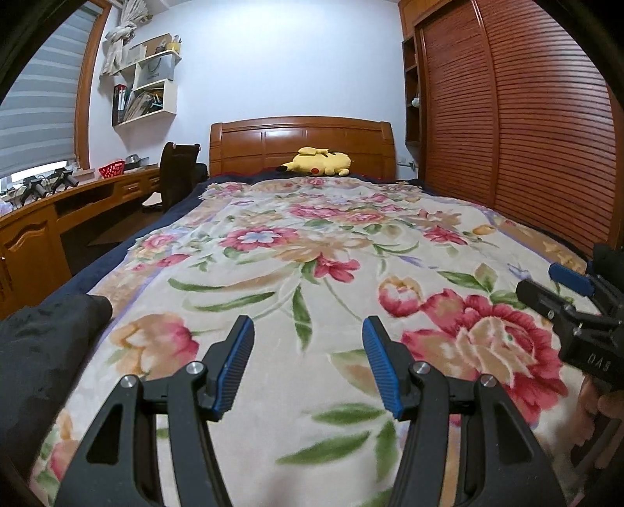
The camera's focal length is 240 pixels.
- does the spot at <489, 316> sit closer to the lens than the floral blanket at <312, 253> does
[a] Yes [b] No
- [a]
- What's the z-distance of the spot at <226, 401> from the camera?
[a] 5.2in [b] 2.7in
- [b]
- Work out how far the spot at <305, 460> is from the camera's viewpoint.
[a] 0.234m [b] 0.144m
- [b]
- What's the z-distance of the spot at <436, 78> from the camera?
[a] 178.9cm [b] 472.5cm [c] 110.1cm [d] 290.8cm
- [c]
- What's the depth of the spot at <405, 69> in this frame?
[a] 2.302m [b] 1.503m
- [b]
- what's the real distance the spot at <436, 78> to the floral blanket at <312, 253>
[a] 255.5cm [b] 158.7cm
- [b]
